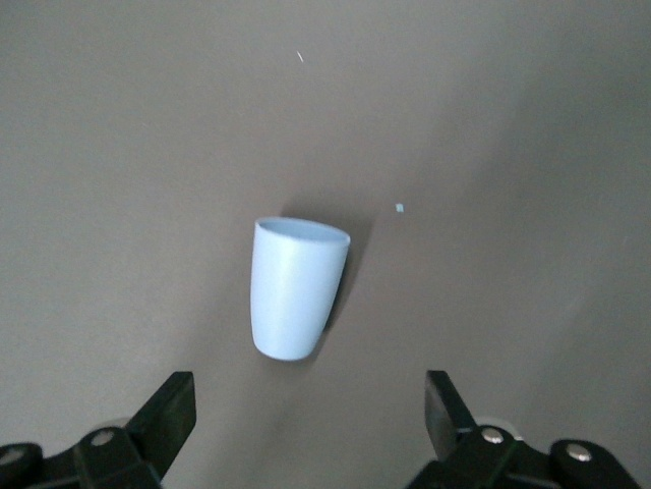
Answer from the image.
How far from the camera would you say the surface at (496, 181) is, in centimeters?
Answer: 36.1 centimeters.
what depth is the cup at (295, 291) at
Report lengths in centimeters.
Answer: 29.7 centimeters.
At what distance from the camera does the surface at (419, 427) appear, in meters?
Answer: 0.391 meters.
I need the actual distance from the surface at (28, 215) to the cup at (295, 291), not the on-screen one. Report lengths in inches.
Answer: 10.1 inches.
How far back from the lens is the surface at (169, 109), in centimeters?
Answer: 34.1 centimeters.
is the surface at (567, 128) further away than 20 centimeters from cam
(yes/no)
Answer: Yes.
